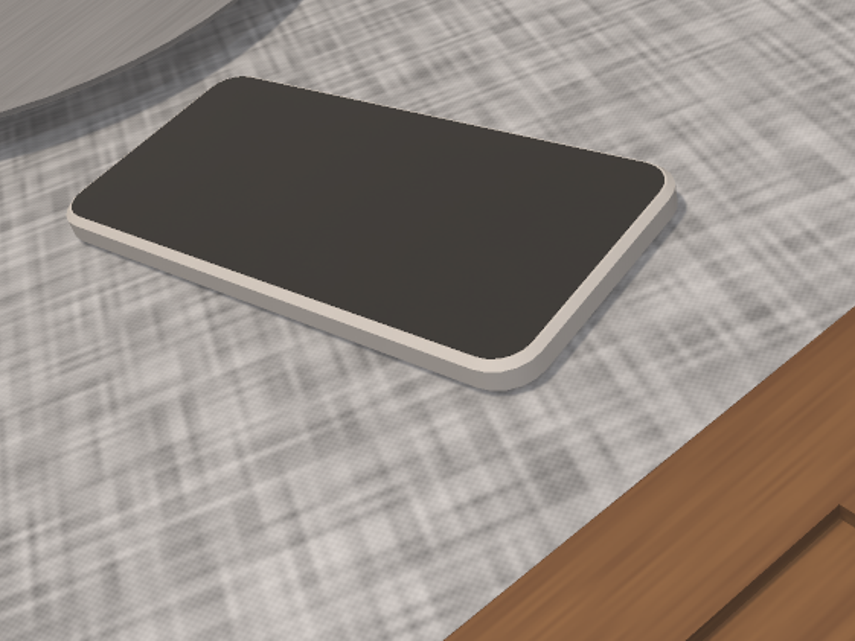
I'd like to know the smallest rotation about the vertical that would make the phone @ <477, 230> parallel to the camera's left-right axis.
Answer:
37°
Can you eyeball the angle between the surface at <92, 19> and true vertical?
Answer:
90°
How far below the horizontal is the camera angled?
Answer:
40°
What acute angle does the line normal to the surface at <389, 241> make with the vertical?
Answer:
0°
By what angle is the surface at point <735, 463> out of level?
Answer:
0°
